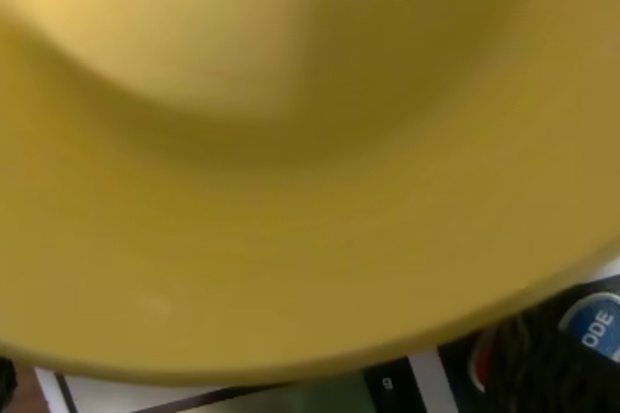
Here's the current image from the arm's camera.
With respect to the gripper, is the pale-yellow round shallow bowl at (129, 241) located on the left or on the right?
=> Looks like left.
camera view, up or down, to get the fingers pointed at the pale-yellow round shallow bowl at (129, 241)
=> Should be up.
